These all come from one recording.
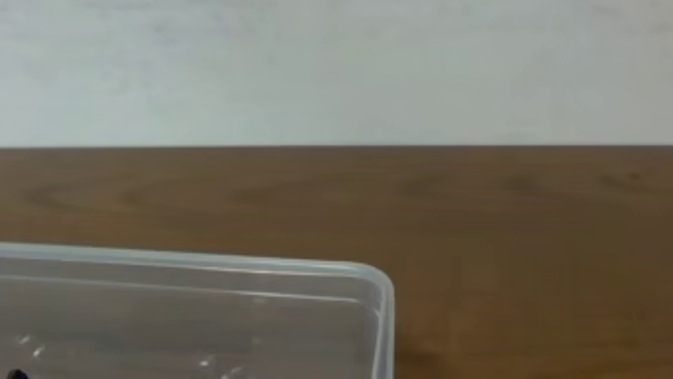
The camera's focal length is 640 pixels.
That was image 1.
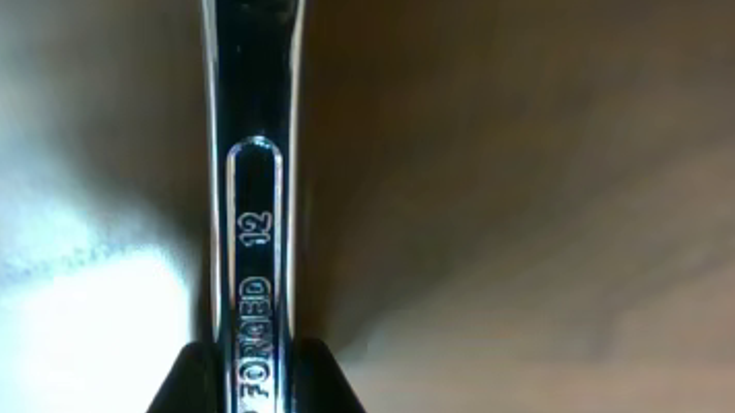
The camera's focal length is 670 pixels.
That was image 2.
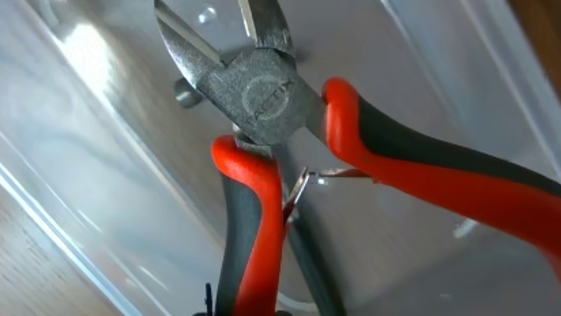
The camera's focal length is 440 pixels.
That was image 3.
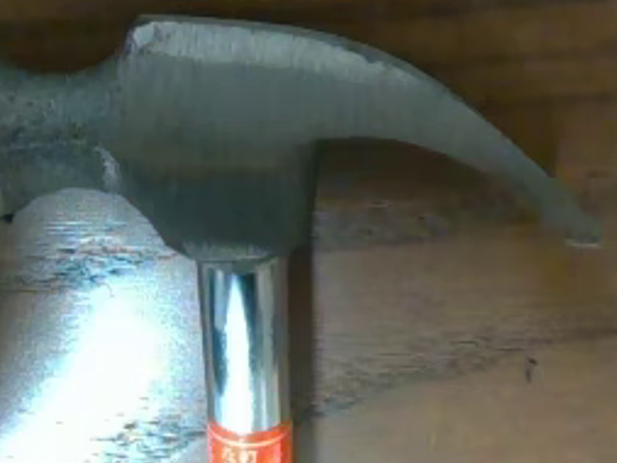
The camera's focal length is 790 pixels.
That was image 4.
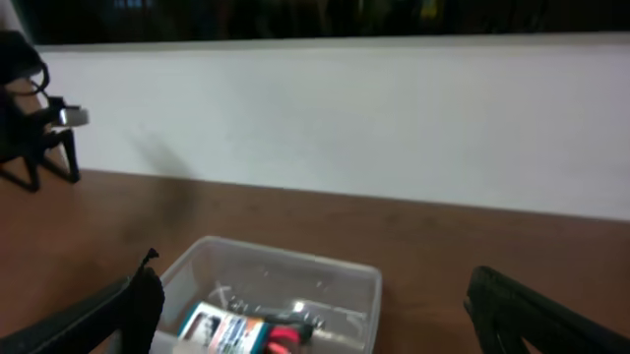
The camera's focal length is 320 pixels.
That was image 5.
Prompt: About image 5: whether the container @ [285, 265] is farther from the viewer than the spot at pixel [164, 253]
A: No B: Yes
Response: A

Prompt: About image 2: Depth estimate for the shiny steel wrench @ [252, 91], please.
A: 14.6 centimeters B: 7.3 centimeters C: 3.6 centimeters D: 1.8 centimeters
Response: B

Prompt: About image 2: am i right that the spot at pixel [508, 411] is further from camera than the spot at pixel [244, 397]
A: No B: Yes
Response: B

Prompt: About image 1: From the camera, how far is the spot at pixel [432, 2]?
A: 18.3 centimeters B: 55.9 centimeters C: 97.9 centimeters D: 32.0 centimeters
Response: B

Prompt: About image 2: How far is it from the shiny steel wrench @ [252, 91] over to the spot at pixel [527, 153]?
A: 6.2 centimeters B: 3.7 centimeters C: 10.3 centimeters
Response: B

